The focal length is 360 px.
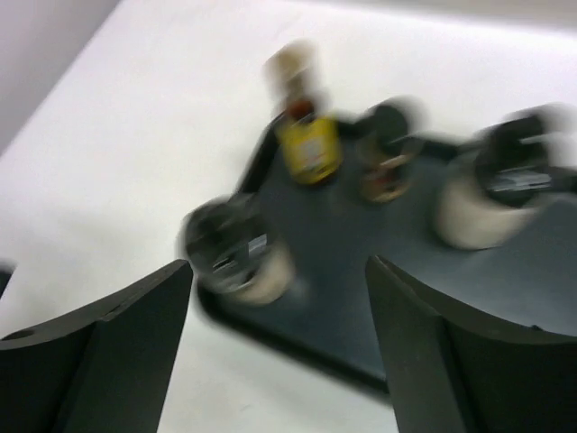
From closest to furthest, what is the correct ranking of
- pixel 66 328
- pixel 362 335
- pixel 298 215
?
1. pixel 66 328
2. pixel 362 335
3. pixel 298 215

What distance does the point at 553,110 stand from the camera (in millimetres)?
346

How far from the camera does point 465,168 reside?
26.5 centimetres

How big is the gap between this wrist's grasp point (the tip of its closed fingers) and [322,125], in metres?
0.173

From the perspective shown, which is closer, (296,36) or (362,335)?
(362,335)

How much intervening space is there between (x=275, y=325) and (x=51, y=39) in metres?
0.559

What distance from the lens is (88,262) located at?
1.263 ft

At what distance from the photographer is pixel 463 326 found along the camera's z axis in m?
0.074

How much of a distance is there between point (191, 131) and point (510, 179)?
0.334m

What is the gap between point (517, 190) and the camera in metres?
0.224

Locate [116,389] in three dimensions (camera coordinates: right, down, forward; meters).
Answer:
(-0.042, 0.041, 0.085)

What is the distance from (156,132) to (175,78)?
81 millimetres

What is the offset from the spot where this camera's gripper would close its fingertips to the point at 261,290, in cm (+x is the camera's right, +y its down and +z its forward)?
(-1.8, 3.8, 13.9)

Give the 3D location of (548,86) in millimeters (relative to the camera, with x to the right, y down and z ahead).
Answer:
(263, -136, 357)

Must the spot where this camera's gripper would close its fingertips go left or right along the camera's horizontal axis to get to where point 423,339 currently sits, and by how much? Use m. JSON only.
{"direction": "right", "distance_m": 0.037}

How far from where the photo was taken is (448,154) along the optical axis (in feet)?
1.138

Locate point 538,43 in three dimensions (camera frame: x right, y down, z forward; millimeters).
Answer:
(266, -188, 375)

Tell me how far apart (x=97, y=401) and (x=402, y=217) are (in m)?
0.302

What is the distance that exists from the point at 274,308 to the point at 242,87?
0.267 m

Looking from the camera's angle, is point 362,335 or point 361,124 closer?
point 362,335

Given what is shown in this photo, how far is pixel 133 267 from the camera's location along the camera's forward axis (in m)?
0.372

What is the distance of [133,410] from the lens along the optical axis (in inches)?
3.69

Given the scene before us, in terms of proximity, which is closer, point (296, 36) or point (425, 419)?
point (425, 419)

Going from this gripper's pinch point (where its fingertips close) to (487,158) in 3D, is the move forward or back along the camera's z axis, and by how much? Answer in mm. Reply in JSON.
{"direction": "forward", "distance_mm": 89}

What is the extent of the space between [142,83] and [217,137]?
0.493ft

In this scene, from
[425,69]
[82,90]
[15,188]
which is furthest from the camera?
[82,90]

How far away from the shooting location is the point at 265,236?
243mm
